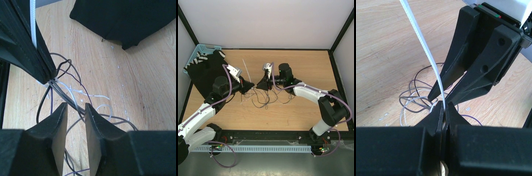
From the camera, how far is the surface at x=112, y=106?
0.321 m
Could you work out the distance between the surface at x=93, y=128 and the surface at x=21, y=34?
0.085 m
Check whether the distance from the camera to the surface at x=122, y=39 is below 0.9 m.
yep
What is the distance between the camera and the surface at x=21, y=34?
0.104 m
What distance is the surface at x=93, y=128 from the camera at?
0.082 m
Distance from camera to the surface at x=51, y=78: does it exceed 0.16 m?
nope
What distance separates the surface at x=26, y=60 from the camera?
0.113 m
